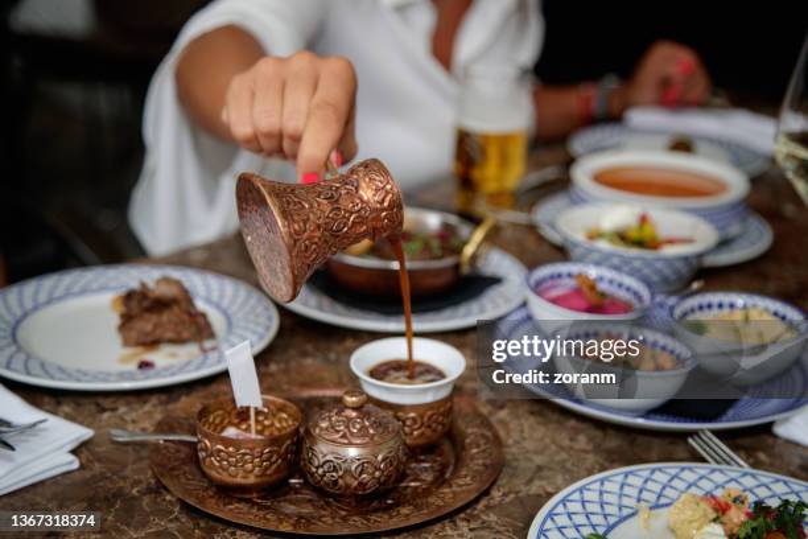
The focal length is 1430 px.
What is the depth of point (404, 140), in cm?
206.5
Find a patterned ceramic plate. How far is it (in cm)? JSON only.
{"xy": [425, 320], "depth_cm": 137.0}
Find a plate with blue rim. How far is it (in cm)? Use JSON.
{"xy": [667, 420], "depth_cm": 119.6}
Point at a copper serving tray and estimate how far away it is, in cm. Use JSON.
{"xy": [337, 515], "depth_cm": 107.9}
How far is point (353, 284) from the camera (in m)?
1.399
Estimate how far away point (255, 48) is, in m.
1.617
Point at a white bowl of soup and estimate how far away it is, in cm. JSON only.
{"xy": [664, 184], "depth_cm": 169.1}
